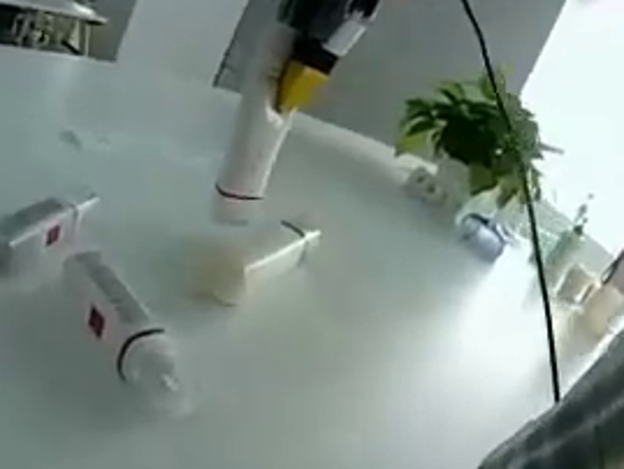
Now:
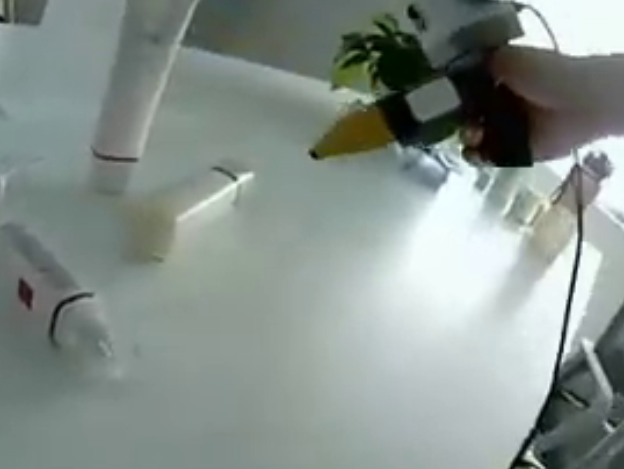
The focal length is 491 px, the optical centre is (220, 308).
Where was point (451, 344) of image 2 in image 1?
[497, 413]
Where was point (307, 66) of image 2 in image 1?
[373, 129]
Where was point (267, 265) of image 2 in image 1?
[328, 321]
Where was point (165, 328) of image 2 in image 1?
[228, 371]
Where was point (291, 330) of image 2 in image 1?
[347, 386]
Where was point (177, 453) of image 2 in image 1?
out of view
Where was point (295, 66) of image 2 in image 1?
[362, 128]
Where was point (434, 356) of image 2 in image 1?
[481, 423]
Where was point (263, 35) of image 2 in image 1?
[330, 94]
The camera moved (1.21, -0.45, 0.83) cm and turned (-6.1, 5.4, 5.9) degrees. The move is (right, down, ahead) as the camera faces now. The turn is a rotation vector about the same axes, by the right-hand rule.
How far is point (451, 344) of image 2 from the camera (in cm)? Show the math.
Same point in image 1: (497, 413)
Lens distortion: too large to triangulate
Depth ≈ 41.3 cm
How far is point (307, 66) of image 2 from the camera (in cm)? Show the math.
Same point in image 1: (373, 129)
Lens distortion: too large to triangulate
Depth ≈ 257.6 cm
